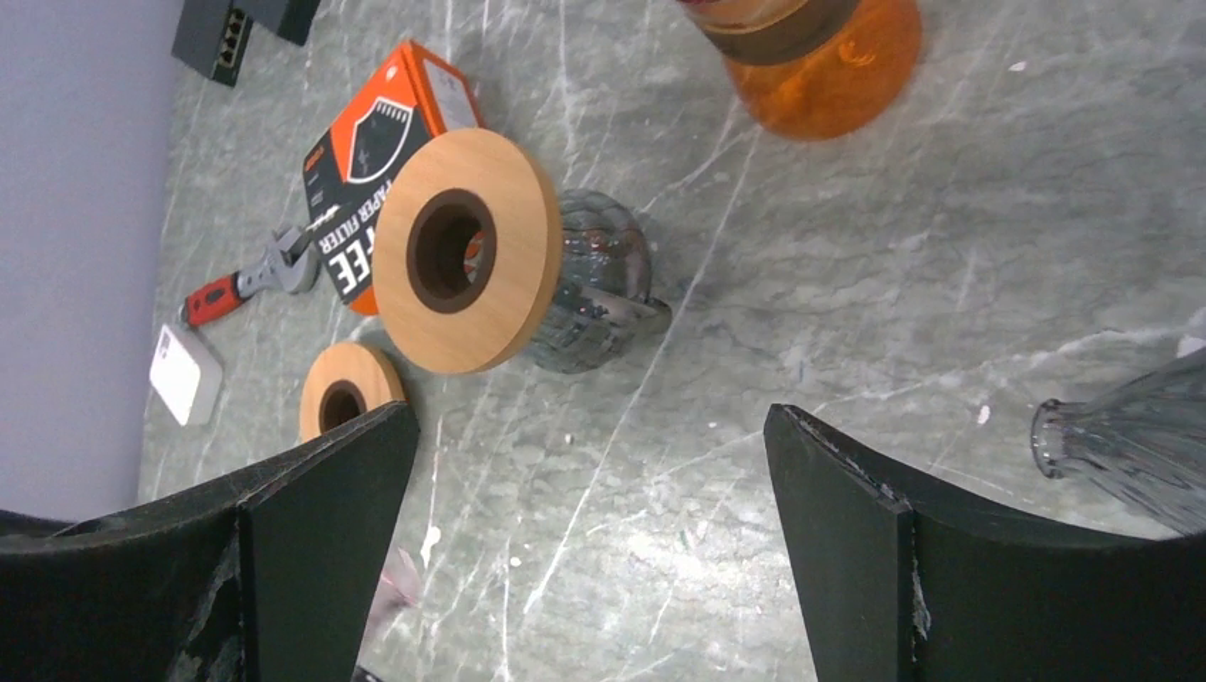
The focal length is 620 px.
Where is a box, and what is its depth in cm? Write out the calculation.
Position in the image: (413, 105)
Endpoints: (324, 266), (439, 58)
Apparent size = √((439 - 324)² + (266 - 58)²) = 238 px
True size ≈ 16.6 cm
Distance = focal length · true size / apparent size = 620 · 16.6 / 238 = 43.2 cm
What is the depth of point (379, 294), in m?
0.328
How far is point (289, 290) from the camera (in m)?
0.541
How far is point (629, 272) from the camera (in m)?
0.335
